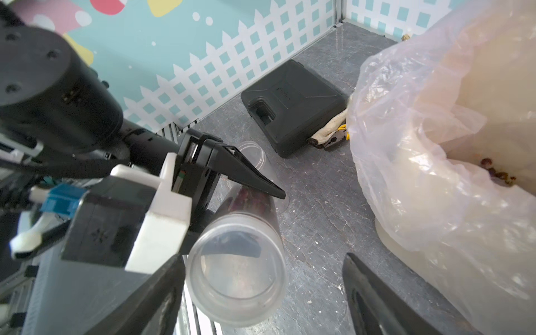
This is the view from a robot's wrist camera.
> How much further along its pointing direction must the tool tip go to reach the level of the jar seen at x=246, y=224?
approx. 13 mm
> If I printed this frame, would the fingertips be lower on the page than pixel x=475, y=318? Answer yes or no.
no
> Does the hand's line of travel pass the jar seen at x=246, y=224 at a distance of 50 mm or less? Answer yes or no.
yes
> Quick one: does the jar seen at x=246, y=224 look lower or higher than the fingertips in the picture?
higher
